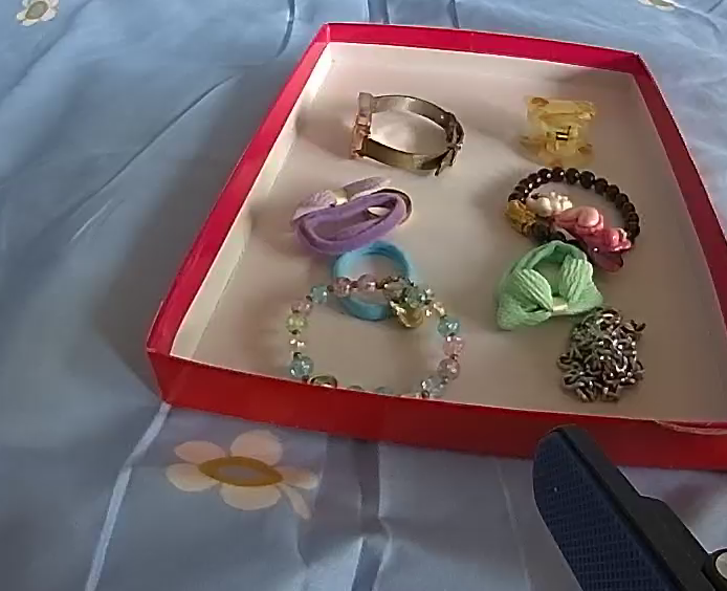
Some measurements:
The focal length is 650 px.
**How far from the camera would you say the blue bedspread at [83, 79] is?**
Approximately 433 mm.

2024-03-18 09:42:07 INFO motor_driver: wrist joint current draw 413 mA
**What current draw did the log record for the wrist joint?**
413 mA

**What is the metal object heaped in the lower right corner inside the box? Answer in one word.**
Chain

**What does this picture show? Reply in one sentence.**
A shallow red-sided box holding bracelets, hair ties, a yellow hair clip and a small heap of chain sits on a blue flowered cloth, with part of a dark gripper at the lower right.

